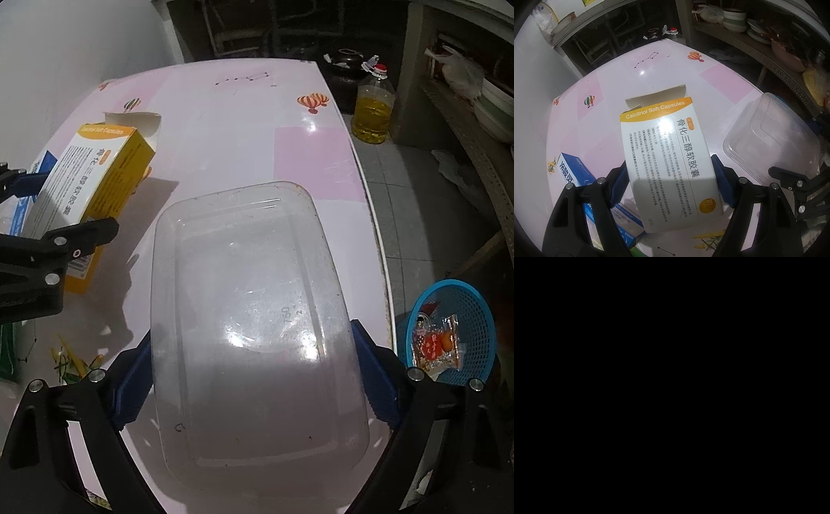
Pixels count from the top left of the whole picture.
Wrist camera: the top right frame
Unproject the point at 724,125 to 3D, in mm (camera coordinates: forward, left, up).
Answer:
(172, -78, -1)

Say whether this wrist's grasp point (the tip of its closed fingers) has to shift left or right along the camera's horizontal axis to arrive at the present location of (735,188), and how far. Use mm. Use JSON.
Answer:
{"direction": "right", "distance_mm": 43}

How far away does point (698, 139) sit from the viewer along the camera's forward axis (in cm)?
9.9

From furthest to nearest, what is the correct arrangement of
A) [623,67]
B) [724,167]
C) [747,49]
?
[747,49] → [623,67] → [724,167]

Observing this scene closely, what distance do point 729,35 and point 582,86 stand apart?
0.784 metres

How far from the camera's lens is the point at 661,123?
4.09 inches

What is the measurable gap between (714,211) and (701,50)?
1176mm

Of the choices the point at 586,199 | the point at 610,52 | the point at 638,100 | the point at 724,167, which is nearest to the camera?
the point at 586,199

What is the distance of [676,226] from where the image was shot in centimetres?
7.5

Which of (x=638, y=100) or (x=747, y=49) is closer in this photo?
(x=638, y=100)

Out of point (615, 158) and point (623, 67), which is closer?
point (615, 158)

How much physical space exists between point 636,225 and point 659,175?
0.087 m

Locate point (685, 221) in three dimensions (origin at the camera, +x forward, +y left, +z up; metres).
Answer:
(0.076, -0.010, -0.079)

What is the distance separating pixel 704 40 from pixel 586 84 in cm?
100.6

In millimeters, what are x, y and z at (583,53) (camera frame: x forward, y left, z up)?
(893, 999, 808)

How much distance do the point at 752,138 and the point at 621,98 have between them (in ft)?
0.846

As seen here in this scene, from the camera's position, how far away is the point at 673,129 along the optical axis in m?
0.102

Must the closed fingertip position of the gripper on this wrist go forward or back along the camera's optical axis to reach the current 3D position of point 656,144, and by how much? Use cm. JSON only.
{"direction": "back", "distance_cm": 3.2}

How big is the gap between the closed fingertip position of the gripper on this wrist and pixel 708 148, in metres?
0.059

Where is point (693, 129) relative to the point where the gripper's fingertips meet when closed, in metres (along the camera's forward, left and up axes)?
(-0.028, -0.018, 0.032)

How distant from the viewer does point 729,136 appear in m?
0.164

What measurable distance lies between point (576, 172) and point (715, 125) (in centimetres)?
23.1

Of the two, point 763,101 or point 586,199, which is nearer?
point 586,199

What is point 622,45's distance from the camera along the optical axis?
103.2cm

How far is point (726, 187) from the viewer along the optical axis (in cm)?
7.4

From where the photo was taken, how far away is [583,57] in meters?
0.926

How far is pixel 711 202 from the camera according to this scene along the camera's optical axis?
8.1 centimetres
